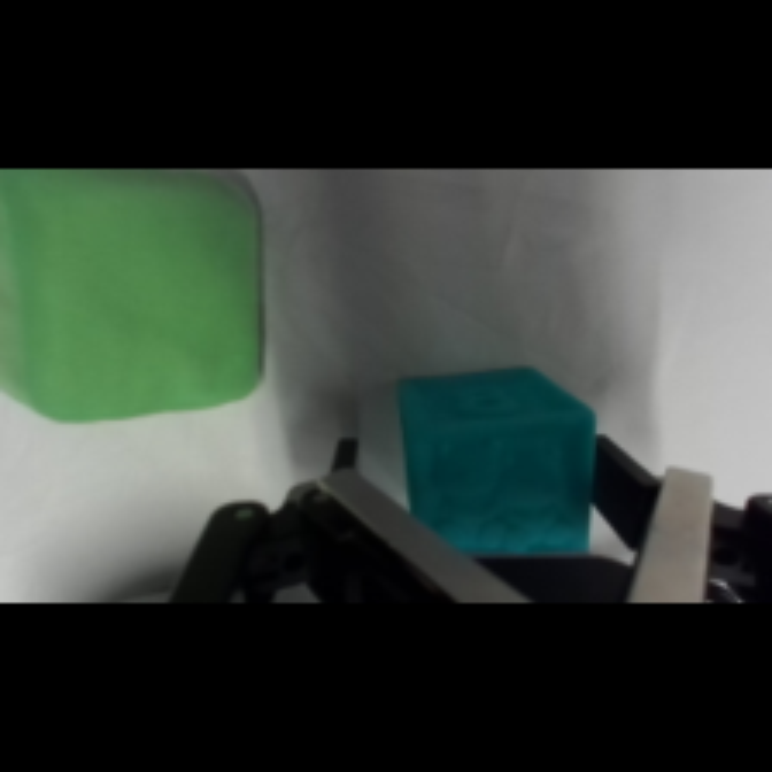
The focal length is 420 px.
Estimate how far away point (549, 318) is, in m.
0.156
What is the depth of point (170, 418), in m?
0.163
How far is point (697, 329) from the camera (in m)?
0.158
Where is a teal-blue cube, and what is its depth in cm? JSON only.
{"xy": [498, 463], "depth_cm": 12.4}
